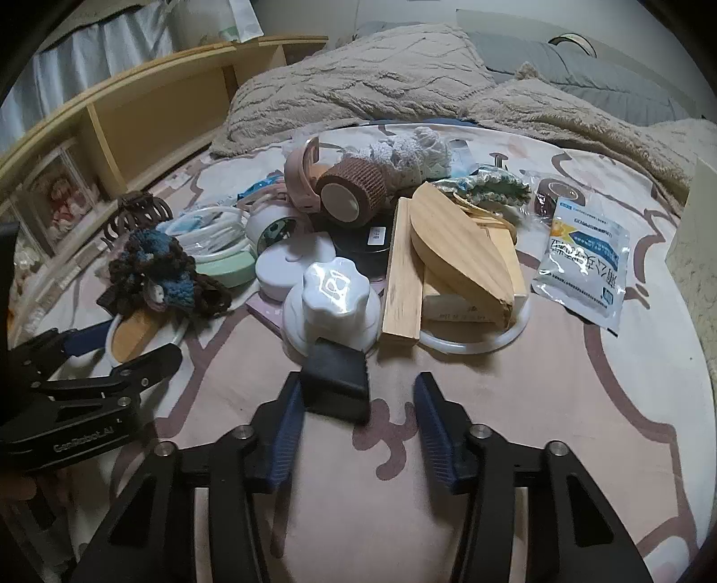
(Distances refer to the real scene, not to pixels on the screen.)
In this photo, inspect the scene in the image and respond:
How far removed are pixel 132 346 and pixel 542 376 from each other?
24.7 cm

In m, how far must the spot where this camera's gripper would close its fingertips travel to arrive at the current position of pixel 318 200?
0.10

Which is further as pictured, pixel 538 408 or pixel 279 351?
pixel 279 351

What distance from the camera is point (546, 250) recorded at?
148 millimetres

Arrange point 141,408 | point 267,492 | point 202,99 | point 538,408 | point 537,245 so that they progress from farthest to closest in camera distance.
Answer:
point 202,99 → point 537,245 → point 141,408 → point 538,408 → point 267,492

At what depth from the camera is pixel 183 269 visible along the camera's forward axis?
0.15 metres

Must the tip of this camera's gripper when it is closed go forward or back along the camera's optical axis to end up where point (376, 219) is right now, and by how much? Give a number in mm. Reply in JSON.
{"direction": "forward", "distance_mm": 50}

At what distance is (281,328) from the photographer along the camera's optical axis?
147mm

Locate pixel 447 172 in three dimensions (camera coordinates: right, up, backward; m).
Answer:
(0.060, 0.095, -0.169)

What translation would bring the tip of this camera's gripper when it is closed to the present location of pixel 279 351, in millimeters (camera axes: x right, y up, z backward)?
(-44, 15, -12)

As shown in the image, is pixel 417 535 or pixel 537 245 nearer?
pixel 417 535

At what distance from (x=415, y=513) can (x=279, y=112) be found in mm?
549

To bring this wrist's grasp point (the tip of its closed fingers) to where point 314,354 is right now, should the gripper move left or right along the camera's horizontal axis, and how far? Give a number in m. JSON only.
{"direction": "left", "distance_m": 0.020}

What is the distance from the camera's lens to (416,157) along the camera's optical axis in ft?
0.51

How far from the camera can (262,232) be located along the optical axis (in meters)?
0.17

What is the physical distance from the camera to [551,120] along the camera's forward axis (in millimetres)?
282

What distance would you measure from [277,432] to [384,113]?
0.56m

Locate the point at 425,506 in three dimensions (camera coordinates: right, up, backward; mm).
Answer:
(24, -73, -82)

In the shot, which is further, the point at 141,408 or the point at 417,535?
the point at 141,408

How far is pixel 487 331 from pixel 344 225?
0.11 metres

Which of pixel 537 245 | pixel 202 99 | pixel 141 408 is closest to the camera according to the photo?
pixel 141 408

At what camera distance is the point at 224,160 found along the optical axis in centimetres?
36.6

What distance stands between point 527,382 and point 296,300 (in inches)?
4.58

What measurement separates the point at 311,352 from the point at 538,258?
0.502 ft

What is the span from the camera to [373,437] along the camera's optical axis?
0.343 ft

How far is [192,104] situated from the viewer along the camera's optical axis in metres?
0.62

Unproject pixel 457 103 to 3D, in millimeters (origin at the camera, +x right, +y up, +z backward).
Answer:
(197, 422, -427)
